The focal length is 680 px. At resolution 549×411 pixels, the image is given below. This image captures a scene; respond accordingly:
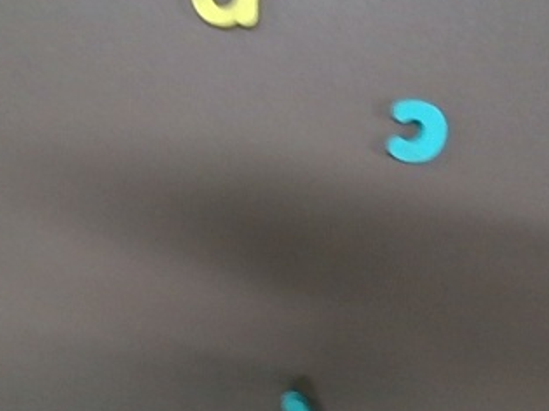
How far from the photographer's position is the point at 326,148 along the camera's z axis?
275mm

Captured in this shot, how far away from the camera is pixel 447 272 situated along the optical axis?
28.9cm

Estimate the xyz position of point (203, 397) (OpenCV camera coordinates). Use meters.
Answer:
(-0.032, 0.085, 0.300)

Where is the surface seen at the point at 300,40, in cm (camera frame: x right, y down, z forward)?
(1.0, -6.5, 26.5)

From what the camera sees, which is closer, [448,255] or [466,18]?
[466,18]

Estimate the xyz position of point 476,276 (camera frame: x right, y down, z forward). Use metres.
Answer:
(0.086, 0.030, 0.289)

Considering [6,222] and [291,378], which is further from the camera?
[291,378]

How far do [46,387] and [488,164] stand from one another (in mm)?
213

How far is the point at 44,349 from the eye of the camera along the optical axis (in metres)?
0.29

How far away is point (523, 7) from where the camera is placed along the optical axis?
0.26m

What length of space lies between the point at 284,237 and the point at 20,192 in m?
0.11

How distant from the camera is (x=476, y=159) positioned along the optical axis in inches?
10.91

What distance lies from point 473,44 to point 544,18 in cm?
2.9

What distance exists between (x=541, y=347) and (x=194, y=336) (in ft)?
0.50

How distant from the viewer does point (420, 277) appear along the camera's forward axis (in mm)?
289

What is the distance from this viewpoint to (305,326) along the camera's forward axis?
293mm

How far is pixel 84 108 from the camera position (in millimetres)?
269

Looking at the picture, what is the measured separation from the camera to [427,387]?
0.988 ft

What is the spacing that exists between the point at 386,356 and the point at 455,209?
0.232 feet

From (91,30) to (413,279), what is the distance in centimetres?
16.7

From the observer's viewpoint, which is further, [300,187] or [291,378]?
[291,378]
